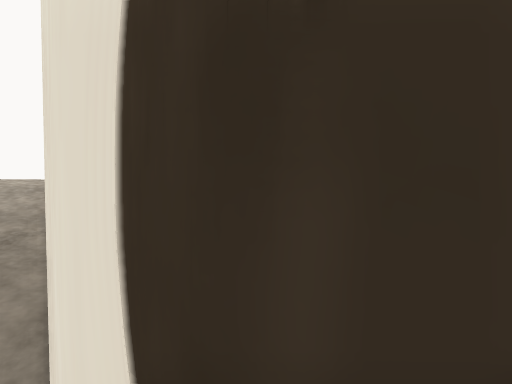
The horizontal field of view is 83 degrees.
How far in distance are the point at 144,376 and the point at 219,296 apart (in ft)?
1.06

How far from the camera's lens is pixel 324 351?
0.16 metres

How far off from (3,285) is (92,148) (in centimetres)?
229.2

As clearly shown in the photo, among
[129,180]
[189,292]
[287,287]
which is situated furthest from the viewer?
[129,180]

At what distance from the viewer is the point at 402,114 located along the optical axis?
12.3 cm

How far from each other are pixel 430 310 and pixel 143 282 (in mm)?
432

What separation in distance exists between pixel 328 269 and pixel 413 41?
0.11 m

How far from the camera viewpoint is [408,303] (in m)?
0.12

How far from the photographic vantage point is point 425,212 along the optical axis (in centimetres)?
11.6

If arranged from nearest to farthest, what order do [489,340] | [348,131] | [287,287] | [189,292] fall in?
1. [489,340]
2. [348,131]
3. [287,287]
4. [189,292]

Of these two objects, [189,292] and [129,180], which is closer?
[189,292]

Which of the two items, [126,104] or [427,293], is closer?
[427,293]

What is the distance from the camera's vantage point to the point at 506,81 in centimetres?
9.5

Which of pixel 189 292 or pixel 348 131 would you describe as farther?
pixel 189 292

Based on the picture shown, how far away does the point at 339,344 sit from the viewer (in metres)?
0.15

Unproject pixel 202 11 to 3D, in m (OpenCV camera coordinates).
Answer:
(-0.051, -0.171, 0.272)

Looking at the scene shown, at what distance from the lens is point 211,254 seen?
26.7cm

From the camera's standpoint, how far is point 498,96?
9.7cm

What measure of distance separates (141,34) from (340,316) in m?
0.47

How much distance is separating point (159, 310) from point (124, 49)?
45.8cm

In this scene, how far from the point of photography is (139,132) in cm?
45.8

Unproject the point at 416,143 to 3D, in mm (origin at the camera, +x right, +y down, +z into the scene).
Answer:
(66, -20, 118)

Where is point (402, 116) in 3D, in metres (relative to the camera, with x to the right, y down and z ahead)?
(0.062, -0.032, 0.123)
